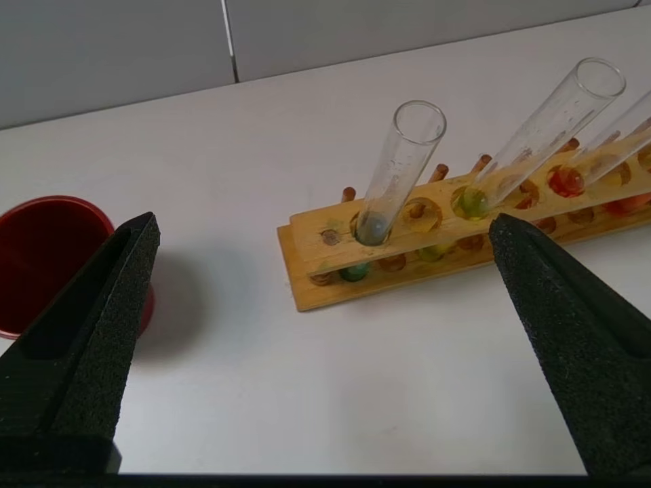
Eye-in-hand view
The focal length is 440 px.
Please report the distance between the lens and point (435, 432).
290 mm.

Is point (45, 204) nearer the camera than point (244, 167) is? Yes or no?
Yes.

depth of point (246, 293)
320 mm.

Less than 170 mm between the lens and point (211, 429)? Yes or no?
No.

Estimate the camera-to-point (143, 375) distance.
289 mm.

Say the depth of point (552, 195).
267 mm.

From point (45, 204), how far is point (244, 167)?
162 mm.

